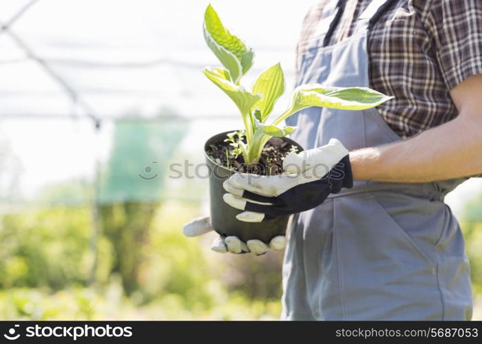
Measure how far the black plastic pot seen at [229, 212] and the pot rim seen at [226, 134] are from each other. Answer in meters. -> Approx. 0.127 meters
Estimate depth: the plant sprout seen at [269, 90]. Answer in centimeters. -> Approx. 121.4 centimeters
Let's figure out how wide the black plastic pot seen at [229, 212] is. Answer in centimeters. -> Approx. 17.1 centimeters
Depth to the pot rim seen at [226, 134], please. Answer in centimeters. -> Approx. 128.4 centimeters
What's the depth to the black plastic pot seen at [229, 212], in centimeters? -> Approx. 123.7 centimeters
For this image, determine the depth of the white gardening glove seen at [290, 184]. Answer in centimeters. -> Approx. 116.6 centimeters
